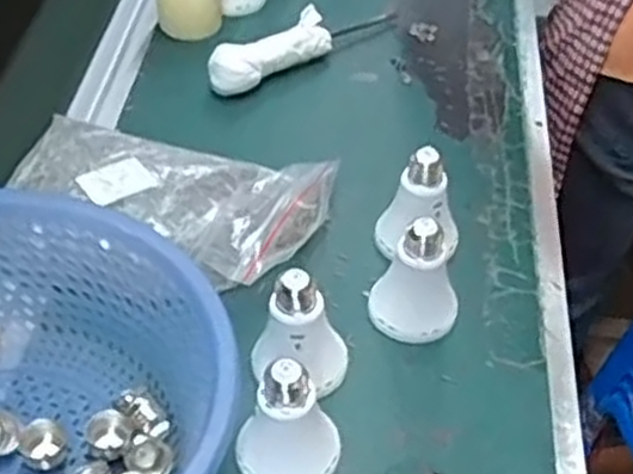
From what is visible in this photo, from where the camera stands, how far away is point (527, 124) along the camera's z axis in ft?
2.669

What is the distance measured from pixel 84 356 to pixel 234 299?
0.108 meters

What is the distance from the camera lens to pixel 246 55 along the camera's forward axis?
82.9cm

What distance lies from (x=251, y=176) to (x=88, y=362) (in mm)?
208

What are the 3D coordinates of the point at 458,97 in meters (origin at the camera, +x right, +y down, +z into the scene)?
(0.135, -0.133, 0.838)

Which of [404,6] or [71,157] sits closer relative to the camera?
[71,157]

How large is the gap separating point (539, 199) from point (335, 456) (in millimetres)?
304

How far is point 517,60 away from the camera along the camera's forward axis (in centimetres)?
88.8

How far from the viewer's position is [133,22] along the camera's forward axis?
907 millimetres

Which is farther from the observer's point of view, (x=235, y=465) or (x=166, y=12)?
(x=166, y=12)

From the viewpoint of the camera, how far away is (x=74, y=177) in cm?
69.0

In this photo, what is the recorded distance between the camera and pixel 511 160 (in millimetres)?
774

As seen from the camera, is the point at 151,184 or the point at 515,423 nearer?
the point at 515,423

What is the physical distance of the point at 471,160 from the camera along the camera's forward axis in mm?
780

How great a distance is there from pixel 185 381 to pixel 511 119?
41.3 cm

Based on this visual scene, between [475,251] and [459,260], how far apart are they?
0.062ft

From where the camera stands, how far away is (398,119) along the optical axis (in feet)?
2.722

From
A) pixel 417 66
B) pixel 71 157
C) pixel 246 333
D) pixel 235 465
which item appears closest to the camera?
pixel 235 465

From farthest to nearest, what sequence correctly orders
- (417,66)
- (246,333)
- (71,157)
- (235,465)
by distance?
(417,66) → (71,157) → (246,333) → (235,465)

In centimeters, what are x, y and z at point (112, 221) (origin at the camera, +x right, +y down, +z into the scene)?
(-12.5, -0.9, 56.9)

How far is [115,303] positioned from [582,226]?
604 mm

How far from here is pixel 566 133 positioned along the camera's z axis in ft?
3.082

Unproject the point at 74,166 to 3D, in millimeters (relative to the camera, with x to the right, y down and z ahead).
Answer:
(-181, -53, 700)
